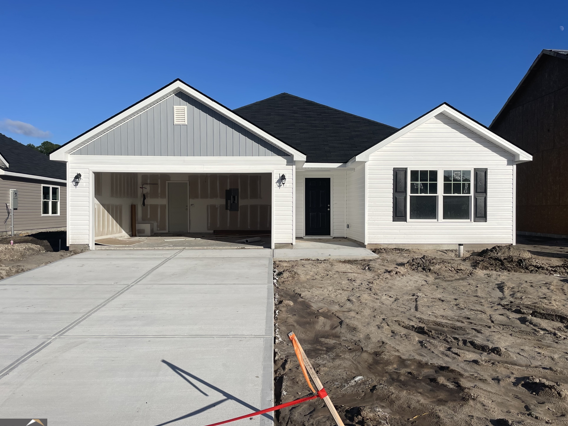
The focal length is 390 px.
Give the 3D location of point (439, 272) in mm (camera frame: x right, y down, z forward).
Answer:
(3472, 1341, 8728)

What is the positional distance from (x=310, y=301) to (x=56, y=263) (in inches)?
250

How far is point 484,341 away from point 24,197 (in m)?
19.8

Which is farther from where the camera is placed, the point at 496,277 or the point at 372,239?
the point at 372,239

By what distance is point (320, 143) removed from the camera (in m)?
14.4

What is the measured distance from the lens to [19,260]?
391 inches

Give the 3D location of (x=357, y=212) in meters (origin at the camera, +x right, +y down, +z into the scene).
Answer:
(2.44, -0.02, 12.85)

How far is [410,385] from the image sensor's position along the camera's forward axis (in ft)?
11.7

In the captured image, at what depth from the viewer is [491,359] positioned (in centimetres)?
421

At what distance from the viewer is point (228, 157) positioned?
11.5 m

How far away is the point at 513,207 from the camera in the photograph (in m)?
12.3

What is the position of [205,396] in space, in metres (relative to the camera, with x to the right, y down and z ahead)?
(-0.65, 1.53, 3.21)

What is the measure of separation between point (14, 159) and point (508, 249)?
20757 millimetres

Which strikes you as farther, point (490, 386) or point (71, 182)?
point (71, 182)

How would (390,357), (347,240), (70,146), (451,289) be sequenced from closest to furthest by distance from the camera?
(390,357), (451,289), (70,146), (347,240)

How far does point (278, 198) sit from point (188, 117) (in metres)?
3.55

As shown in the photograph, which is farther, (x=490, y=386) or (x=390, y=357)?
(x=390, y=357)

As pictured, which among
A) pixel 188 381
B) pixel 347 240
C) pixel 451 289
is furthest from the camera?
pixel 347 240

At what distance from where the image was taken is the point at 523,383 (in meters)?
3.63

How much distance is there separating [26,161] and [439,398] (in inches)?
857

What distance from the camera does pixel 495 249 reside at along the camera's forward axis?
11.1 m

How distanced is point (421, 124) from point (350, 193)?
11.0 ft

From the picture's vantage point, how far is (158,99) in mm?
11221
